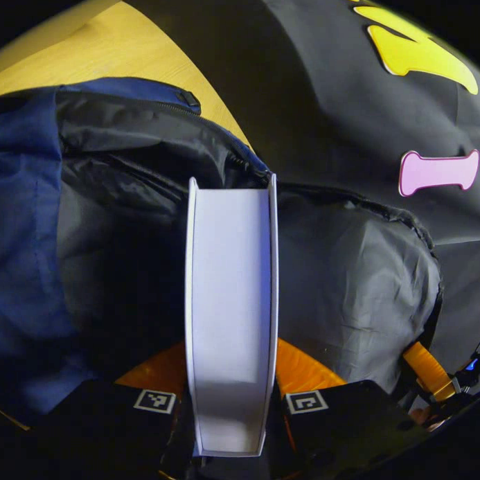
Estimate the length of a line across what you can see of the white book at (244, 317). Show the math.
Real size ≈ 3.9 cm
Edge pixels: (185, 317), (277, 317)
Apparent size = 277 − 185 = 92 px
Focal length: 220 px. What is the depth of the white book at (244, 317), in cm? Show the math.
Distance from the camera = focal length × real size / apparent size = 220 × 3.9 / 92 = 9.3 cm
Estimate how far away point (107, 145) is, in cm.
10.3
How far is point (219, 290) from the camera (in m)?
0.09
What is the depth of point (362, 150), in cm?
35.1
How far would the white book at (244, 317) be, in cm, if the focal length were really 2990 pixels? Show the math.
Distance from the camera = focal length × real size / apparent size = 2990 × 3.9 / 92 = 126.8 cm
